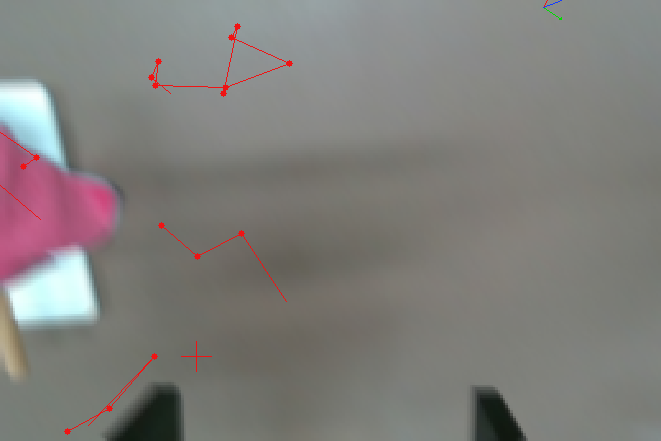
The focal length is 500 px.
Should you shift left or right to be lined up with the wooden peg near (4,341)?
Left
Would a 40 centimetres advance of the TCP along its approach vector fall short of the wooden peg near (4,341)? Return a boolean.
False
